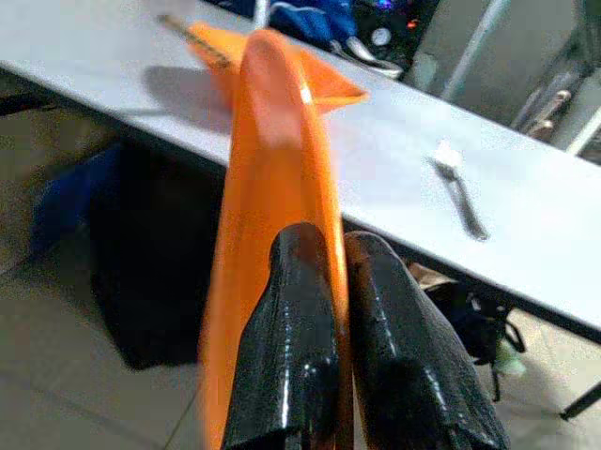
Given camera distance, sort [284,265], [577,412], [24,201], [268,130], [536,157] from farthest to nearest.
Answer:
[577,412], [24,201], [536,157], [268,130], [284,265]

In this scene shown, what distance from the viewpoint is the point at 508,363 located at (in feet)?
3.212

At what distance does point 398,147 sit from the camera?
1.562 ft

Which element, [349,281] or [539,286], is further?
[539,286]

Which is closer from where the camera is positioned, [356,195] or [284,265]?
[284,265]

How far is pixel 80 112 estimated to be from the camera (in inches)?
12.79

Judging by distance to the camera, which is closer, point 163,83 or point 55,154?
point 163,83

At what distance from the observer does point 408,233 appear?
1.024 ft

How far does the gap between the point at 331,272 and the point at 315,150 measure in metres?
0.030

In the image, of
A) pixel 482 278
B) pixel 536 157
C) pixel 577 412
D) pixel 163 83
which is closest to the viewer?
pixel 482 278

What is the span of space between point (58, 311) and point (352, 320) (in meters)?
1.022

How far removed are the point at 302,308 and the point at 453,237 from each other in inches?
11.76

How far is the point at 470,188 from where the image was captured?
440mm

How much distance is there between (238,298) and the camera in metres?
0.195

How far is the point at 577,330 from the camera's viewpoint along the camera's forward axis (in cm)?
29.8

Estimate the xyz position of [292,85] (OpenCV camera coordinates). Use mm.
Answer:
(-2, -36, 100)

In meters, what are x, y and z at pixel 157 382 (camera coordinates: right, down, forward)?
(-0.314, 0.359, 0.829)

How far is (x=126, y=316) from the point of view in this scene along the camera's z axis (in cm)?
82.7

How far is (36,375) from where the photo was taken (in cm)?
78.3

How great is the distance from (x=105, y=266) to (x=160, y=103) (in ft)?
1.917

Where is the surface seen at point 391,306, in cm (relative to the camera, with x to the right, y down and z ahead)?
(1.6, 1.5, 6.5)

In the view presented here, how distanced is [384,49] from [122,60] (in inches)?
33.91

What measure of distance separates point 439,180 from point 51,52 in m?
0.435
